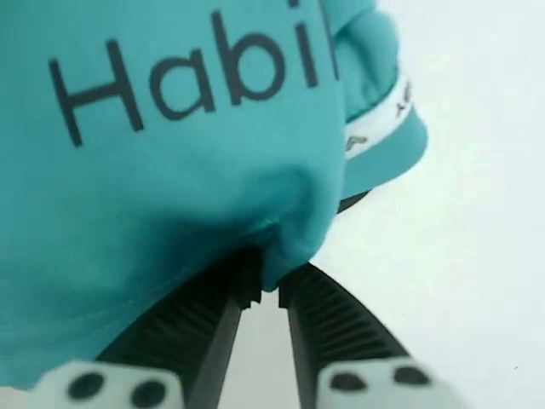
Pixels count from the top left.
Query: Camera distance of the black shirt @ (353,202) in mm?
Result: 137
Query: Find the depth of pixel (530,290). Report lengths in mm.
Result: 148
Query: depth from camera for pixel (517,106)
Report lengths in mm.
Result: 124
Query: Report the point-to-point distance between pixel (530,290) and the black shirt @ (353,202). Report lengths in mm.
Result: 78
